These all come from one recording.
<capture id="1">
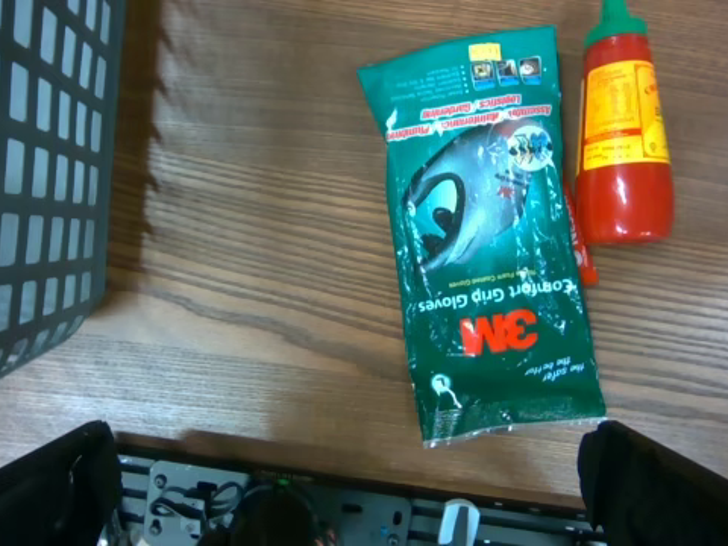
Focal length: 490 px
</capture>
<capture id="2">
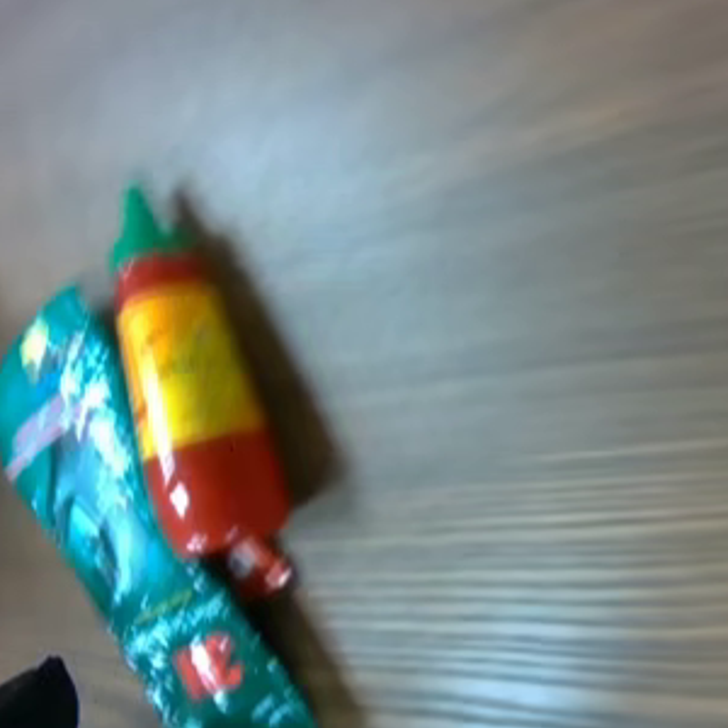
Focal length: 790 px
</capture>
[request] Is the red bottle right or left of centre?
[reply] left
